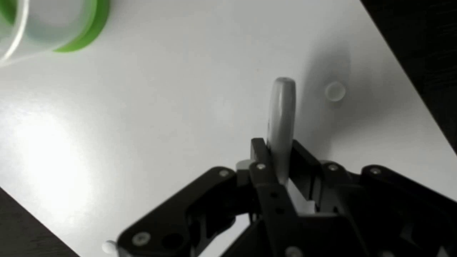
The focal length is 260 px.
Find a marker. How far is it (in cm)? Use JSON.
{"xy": [282, 110], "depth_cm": 14.2}
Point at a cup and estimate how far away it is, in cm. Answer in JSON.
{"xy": [53, 26], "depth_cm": 16.7}
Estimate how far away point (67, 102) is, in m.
0.189
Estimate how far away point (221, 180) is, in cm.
11.4
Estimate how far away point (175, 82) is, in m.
0.175
